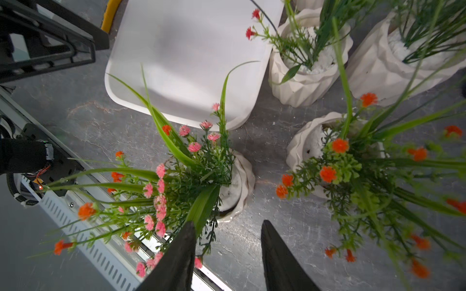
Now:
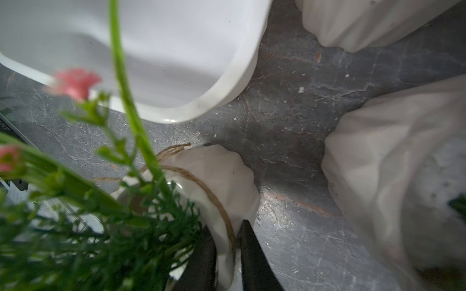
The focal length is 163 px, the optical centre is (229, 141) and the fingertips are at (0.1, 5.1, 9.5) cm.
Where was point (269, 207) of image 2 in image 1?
[260, 188]
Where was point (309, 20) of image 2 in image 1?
[275, 92]
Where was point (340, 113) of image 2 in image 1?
[292, 135]
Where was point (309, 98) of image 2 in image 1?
[278, 127]
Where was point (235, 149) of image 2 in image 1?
[239, 155]
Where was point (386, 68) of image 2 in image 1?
[310, 114]
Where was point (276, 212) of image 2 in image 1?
[264, 191]
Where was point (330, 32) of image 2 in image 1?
[284, 98]
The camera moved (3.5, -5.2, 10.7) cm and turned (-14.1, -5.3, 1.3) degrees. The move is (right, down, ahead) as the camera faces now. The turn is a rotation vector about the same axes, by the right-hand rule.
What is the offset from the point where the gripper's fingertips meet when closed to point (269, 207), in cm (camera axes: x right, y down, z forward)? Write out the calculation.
Match in image 1: (260, 188)
Lens distortion: small
With the camera's turn undone = (260, 188) rotated by (14.1, 5.3, -1.3) degrees = (275, 146)
Disparity in y = 146 − 207 = -61 px
Pixels from centre = 146 − 141 = 5 px
Depth = (focal length × move down − pixels from centre × move ahead) / disparity = (163 × (-5.2) − 5 × 10.7) / (-61) = (-847.6 − 53.5) / (-61) = -901.1 / (-61) = 14.8 cm
Right of the camera ≈ 3.6 cm
Down from the camera ≈ 5.5 cm
Offset = (right, down, depth) − fingertips = (3.6, 5.5, 14.8) − (0.1, 5.1, 9.5) = (3.5, 0.4, 5.3) cm
Between the fingers? no
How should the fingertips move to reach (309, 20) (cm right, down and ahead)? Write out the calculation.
Match in image 1: (275, 92)
Lens distortion: small
With the camera's turn undone = (275, 92) rotated by (14.1, 5.3, -1.3) degrees = (297, 40)
Disparity in y = 40 − 20 = 20 px
Pixels from centre = 40 − 141 = -101 px
Depth = (focal length × move down − pixels from centre × move ahead) / disparity = (163 × (-5.2) − (-101) × 10.7) / 20 = (-847.6 − (-1080.7)) / 20 = 233.1 / 20 = 11.7 cm
Right of the camera ≈ 5.7 cm
Down from the camera ≈ -8.2 cm
Offset = (right, down, depth) − fingertips = (5.7, -8.2, 11.7) − (0.1, 5.1, 9.5) = (5.6, -13.3, 2.2) cm
Between the fingers? no
